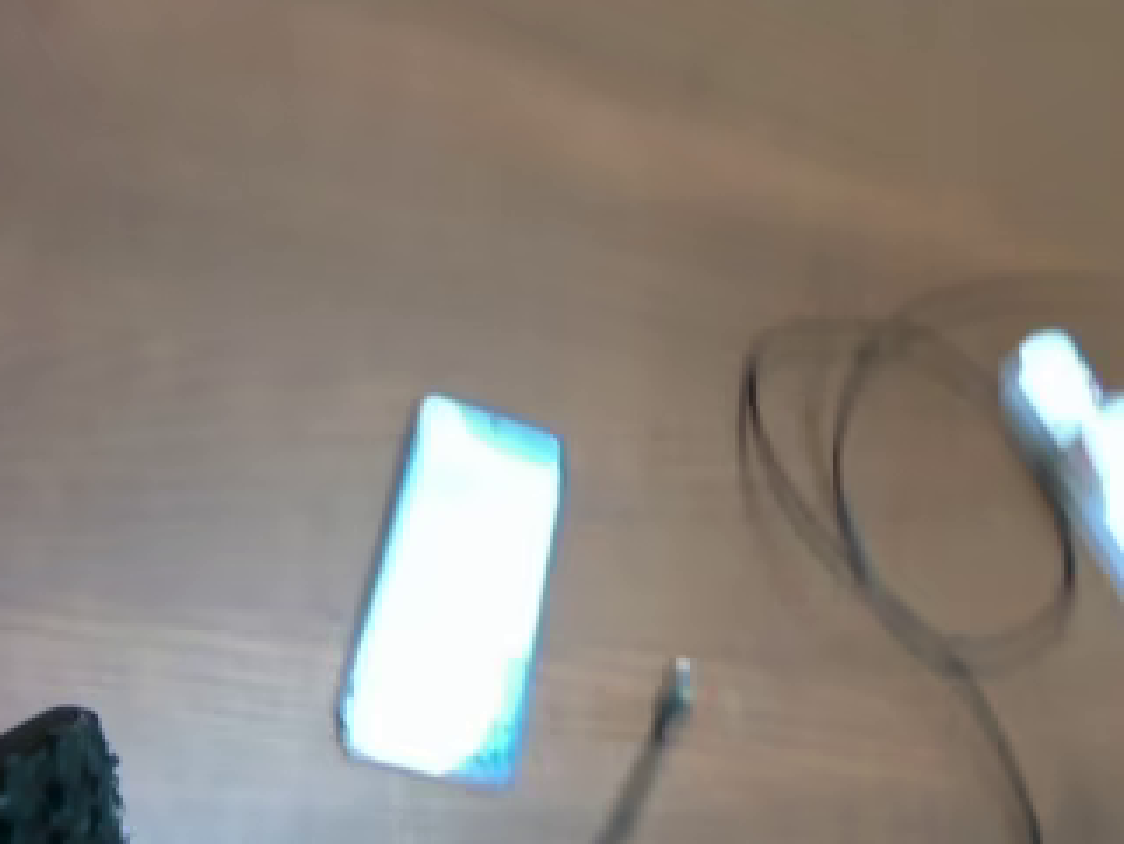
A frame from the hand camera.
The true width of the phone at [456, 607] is 7.5 centimetres.
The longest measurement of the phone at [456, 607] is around 16.7 centimetres.
